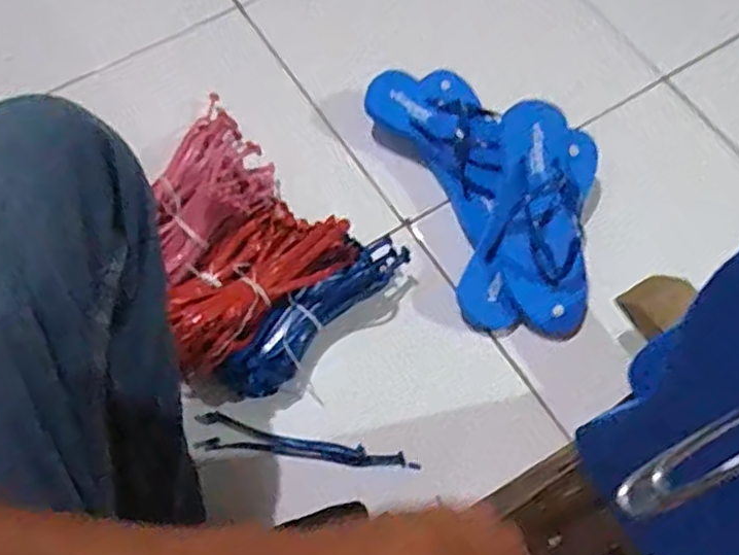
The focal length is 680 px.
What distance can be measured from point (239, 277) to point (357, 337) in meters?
0.138

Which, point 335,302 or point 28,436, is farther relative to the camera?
point 335,302

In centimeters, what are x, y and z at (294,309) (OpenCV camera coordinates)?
(-7.4, 3.2, 68.6)

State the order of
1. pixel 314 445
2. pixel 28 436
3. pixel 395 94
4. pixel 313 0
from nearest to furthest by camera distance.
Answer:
pixel 28 436, pixel 314 445, pixel 395 94, pixel 313 0

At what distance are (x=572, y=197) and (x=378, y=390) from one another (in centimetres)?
29.2

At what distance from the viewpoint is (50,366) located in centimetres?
41.1

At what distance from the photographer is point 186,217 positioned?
0.714m

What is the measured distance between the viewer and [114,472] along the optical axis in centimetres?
43.0

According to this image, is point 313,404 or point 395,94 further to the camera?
point 395,94

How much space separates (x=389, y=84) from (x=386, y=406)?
36.8cm

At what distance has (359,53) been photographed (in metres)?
1.168

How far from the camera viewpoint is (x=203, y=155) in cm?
75.2

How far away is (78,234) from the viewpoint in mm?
424

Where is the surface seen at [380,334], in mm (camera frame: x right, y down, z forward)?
(12, 60, 726)

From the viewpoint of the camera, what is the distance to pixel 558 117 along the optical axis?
73.8cm

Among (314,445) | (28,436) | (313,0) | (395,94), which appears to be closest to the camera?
(28,436)

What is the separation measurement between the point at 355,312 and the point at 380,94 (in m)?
0.261

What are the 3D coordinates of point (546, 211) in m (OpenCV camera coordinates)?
(0.187, -0.069, 0.718)

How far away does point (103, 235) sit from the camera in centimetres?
43.2

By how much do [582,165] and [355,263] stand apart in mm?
271

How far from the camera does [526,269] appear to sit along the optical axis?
2.332ft

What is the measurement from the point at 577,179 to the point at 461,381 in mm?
252

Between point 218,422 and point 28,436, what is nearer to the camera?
point 28,436
